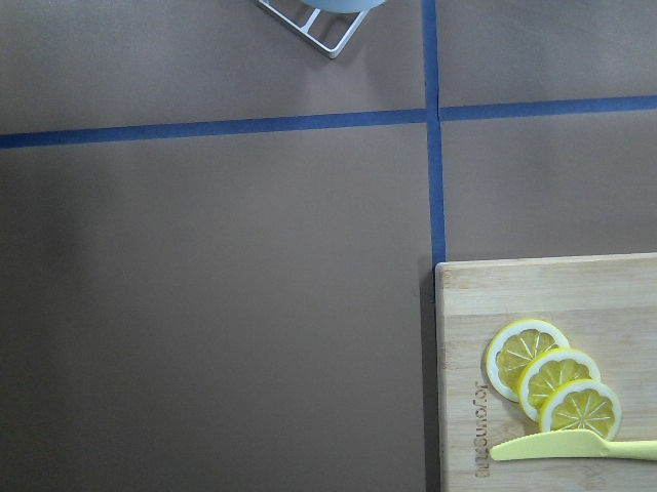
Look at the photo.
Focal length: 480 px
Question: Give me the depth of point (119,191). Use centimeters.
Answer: About 34 cm

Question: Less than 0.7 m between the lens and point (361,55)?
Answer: Yep

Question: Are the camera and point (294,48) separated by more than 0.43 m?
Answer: Nope

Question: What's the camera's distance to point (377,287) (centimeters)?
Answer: About 34 cm

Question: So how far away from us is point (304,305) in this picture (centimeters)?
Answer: About 34 cm

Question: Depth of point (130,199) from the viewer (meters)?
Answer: About 0.34 m

